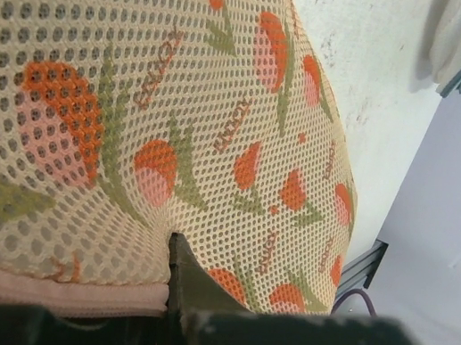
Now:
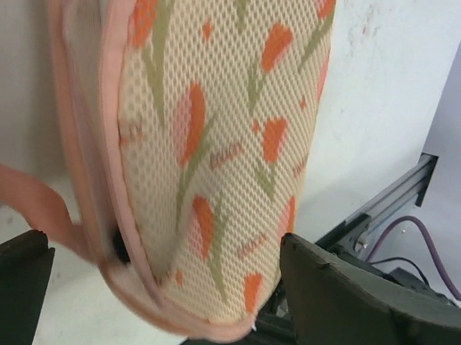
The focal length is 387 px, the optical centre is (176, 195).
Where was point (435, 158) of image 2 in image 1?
[385, 245]
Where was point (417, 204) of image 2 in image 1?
[365, 286]
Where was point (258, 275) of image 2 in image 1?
moved
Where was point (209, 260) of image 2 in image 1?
moved
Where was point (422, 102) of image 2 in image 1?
[385, 191]
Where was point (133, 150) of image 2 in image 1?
moved
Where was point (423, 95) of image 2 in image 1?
[387, 186]
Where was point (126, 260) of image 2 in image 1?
moved
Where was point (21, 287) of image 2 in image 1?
on the gripper
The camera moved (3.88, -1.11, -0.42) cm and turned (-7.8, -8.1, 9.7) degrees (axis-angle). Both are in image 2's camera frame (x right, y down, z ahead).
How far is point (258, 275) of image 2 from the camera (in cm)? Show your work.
In image 1: it moved, so can't triangulate
Depth by eye ≈ 19.8 cm
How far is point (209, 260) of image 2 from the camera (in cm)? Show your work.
In image 1: it moved, so can't triangulate
Depth by eye ≈ 17.2 cm
